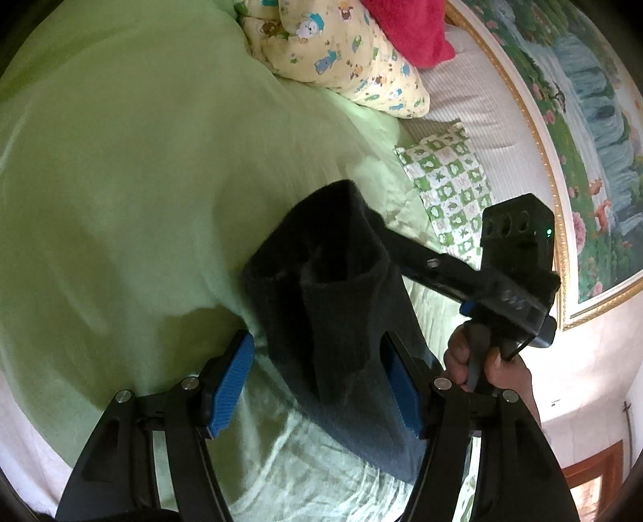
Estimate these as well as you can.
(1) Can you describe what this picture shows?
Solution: Seen from a gripper's camera, a dark cloth lies on light green bedding near patterned pillows and a framed waterfall picture, while a hand holds another black gripper with blue pads and a camera-like device on it.
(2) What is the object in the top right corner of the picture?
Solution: It is a framed picture of a waterfall with greenery, flowers and animals.
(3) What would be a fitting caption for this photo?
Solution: A hand-held gripper reaches toward a dark piece of fabric on a bed with light green bedding.
(4) depth of the surface at (156, 221)
Solution: 3.3 inches
